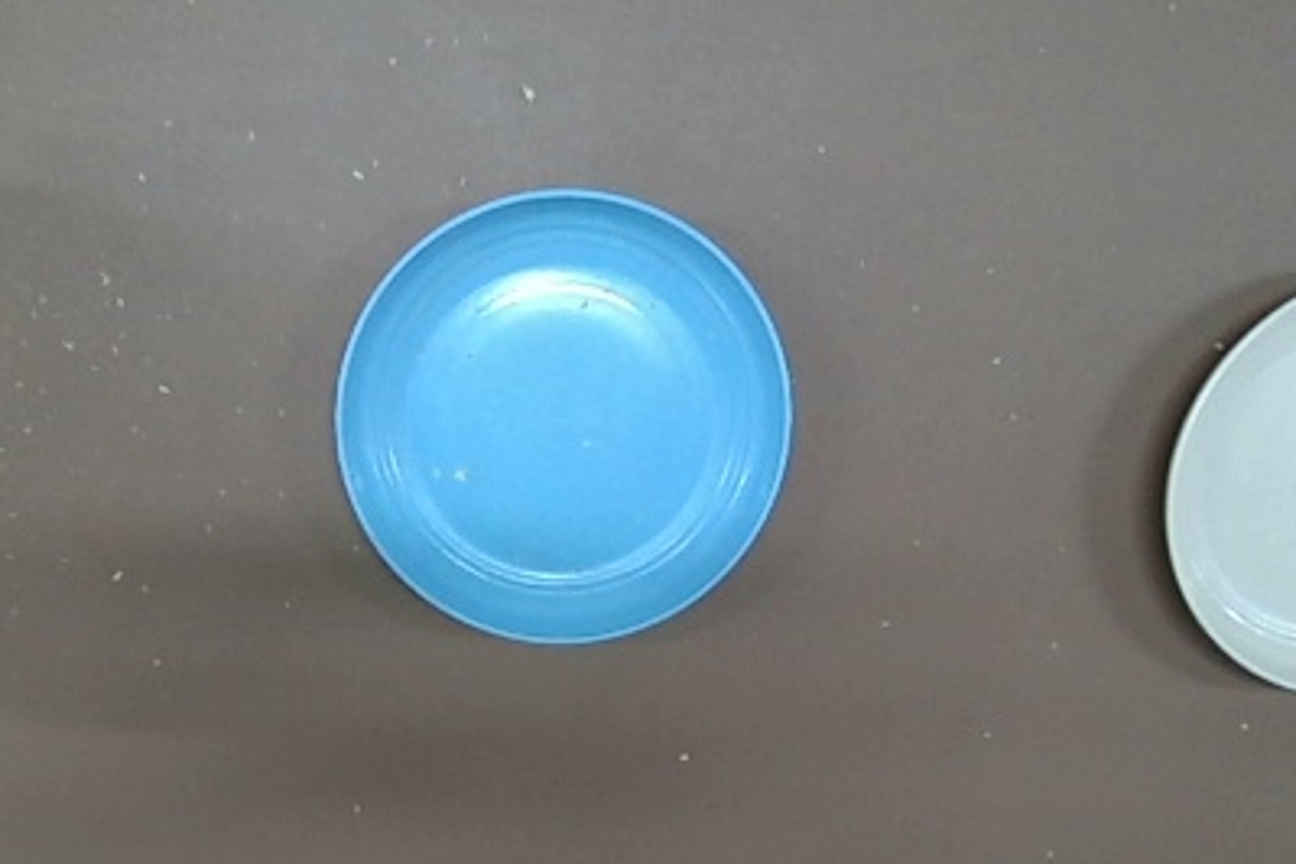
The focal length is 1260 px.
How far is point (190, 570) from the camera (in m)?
0.588
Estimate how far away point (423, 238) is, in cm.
55.6
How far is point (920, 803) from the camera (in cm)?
61.9
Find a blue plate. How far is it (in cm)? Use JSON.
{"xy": [566, 388], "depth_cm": 56.4}
